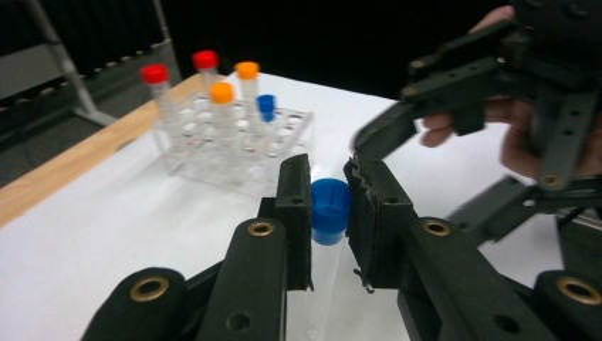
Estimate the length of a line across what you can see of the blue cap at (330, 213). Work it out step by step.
Real size ≈ 2.1 cm
Edge pixels: (330, 179), (330, 245)
Size in pixels = 245 - 179 = 66 px
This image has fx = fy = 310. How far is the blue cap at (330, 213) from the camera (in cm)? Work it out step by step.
Distance from the camera = focal length * real size / size in pixels = 310 * 2.1 / 66 = 9.9 cm
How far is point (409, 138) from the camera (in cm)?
18.7
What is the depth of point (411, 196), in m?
0.335
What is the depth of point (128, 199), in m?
0.338
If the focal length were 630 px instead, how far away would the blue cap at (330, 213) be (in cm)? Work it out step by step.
Distance from the camera = focal length * real size / size in pixels = 630 * 2.1 / 66 = 20.0 cm
